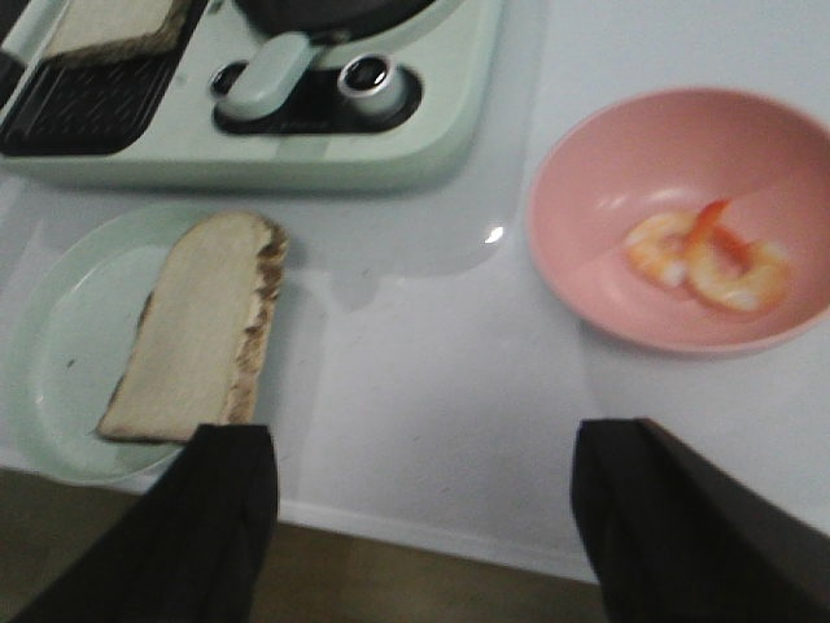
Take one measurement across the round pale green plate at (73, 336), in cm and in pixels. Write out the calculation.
Actual span ≈ 17.0 cm
Opposite edges: (82, 483), (114, 220)
Span in the image = √((114 - 82)² + (483 - 220)²) = 265 px
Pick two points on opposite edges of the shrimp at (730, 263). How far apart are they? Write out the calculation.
Actual span ≈ 4.8 cm
Opposite edges: (691, 231), (777, 302)
Span in the image = √((777 - 691)² + (302 - 231)²) = 112 px
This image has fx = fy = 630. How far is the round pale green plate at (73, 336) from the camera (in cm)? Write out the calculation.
Distance from the camera = focal length × actual span / span in the image = 630 × 17.0 / 265 = 40.4 cm
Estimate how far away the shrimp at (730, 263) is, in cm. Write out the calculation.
Distance from the camera = focal length × actual span / span in the image = 630 × 4.8 / 112 = 27.0 cm
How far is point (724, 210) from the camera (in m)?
0.303
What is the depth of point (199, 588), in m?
0.074
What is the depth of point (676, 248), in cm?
30.5
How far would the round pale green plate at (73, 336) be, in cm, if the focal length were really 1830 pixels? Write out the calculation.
Distance from the camera = focal length × actual span / span in the image = 1830 × 17.0 / 265 = 117.4 cm
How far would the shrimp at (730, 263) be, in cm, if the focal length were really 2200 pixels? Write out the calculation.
Distance from the camera = focal length × actual span / span in the image = 2200 × 4.8 / 112 = 94.3 cm
